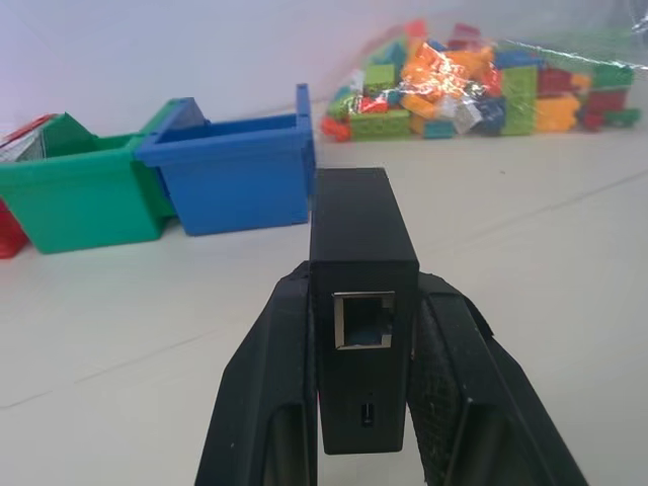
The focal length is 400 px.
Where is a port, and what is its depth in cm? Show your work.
Position in the image: (362, 313)
Endpoints: (335, 321), (392, 320)
Size in the image = √((392 − 335)² + (321 − 320)²) = 57 px
True size ≈ 1.1 cm
Distance = focal length × true size / size in the image = 400 × 1.1 / 57 = 7.7 cm
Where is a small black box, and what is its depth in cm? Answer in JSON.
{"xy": [362, 257], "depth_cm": 7.5}
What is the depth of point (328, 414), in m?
0.086
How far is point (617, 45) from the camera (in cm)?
43.9
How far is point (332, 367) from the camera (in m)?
0.081
